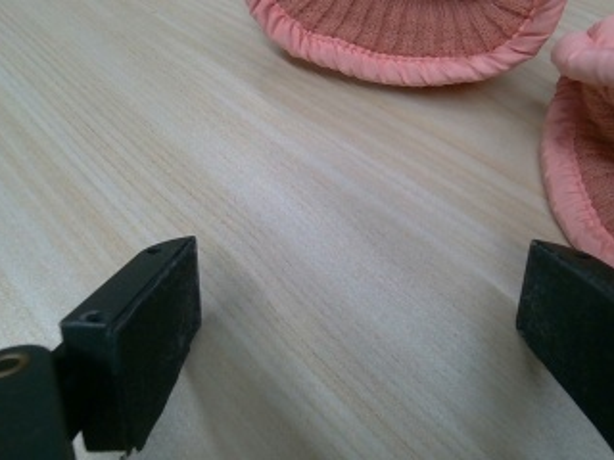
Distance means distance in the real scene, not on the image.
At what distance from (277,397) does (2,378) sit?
5.5cm

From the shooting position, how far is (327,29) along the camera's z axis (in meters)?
0.134

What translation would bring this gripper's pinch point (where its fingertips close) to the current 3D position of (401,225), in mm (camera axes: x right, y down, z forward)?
(15, -10, 3)

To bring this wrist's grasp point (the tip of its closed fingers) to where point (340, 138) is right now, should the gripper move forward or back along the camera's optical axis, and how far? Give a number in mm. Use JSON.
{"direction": "forward", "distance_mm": 18}

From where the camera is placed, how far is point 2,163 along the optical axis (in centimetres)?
13.1

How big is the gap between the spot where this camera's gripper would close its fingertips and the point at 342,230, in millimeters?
9

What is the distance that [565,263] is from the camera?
7.4 centimetres

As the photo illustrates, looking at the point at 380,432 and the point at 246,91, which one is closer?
the point at 380,432

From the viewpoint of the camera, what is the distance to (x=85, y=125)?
5.39 inches

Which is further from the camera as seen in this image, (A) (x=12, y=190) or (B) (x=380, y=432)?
(A) (x=12, y=190)

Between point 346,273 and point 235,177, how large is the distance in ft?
0.146

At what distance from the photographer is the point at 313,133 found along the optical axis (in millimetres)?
132

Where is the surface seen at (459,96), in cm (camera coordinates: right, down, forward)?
(5.1, -4.5, 13.8)

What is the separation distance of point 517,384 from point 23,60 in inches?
7.48

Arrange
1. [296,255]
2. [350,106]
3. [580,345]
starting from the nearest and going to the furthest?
[580,345]
[296,255]
[350,106]

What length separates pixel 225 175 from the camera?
0.125 meters

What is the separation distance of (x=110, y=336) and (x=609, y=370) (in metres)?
0.076

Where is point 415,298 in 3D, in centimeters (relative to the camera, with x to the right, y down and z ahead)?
(2.7, 1.7, 10.5)

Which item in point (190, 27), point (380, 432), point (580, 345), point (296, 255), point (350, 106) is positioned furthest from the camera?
point (190, 27)

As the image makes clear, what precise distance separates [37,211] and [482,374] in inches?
5.02

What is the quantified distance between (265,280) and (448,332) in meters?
0.047

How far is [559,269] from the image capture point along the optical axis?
0.075 meters

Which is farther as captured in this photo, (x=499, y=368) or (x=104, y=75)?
(x=104, y=75)

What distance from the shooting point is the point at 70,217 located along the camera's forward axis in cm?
12.0

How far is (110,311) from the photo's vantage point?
0.204 feet

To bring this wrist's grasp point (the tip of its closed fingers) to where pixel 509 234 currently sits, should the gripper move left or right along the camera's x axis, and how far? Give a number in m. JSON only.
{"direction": "right", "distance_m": 0.044}

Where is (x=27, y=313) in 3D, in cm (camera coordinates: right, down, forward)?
(-7.1, 2.1, 10.7)
